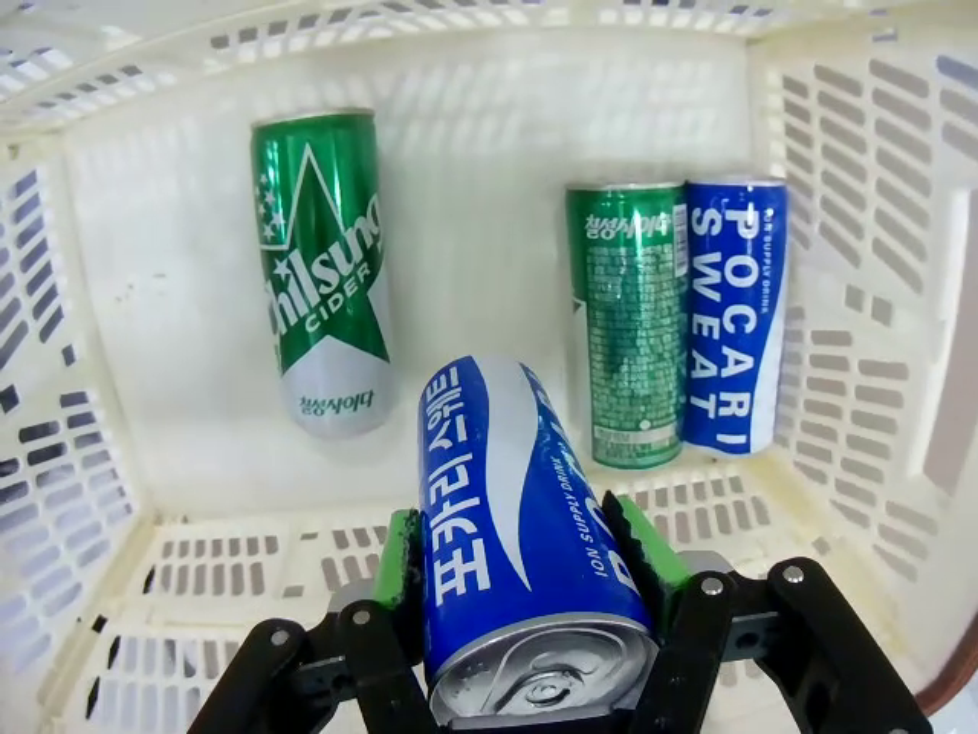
**With the gripper opened to 10 cm, will the green star-printed can fit between the fingers?
(A) No
(B) Yes**
(B) Yes

**How far is the green star-printed can from where the picture was taken?
(A) 95.8 cm
(B) 20.3 cm
(C) 44.0 cm
(D) 208.2 cm**
(B) 20.3 cm

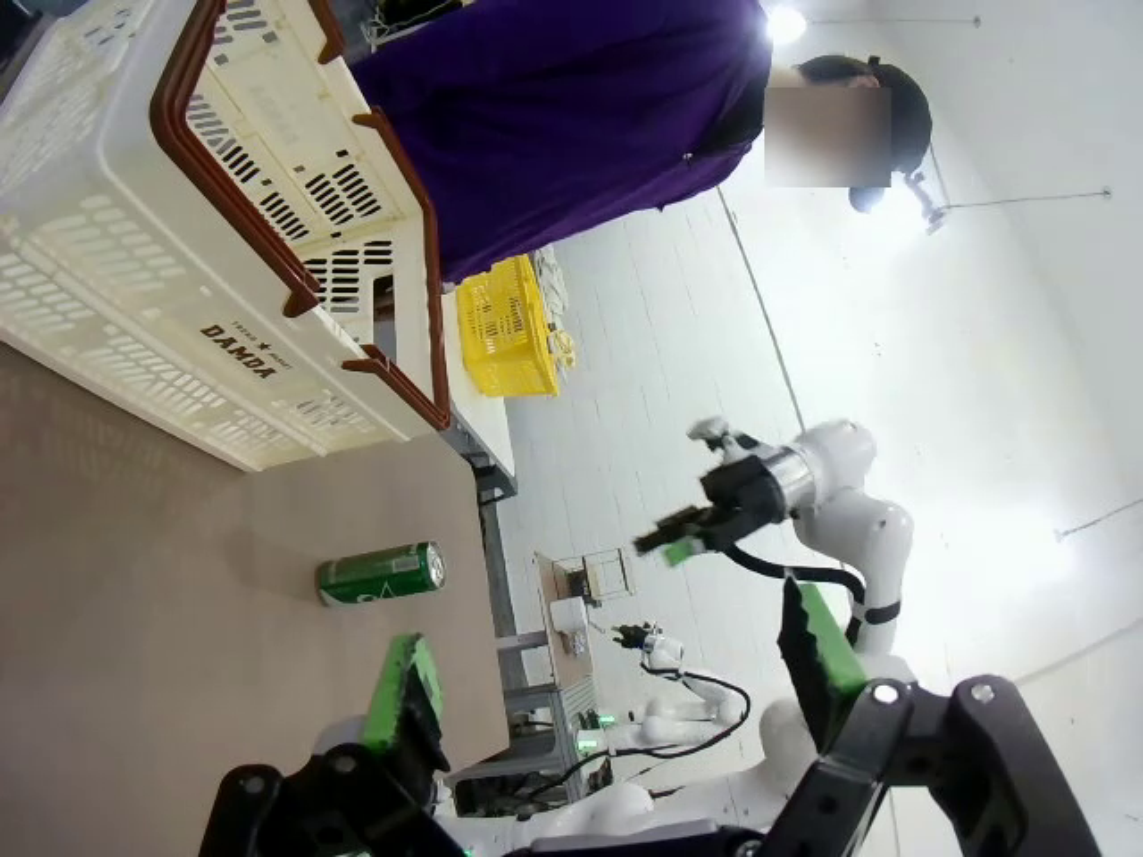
**With the gripper opened to 12 cm, will the can fit between the fingers?
(A) Yes
(B) No**
(A) Yes

**How far is the can from where the picture was taken?
(A) 103.7 cm
(B) 62.8 cm**
(B) 62.8 cm

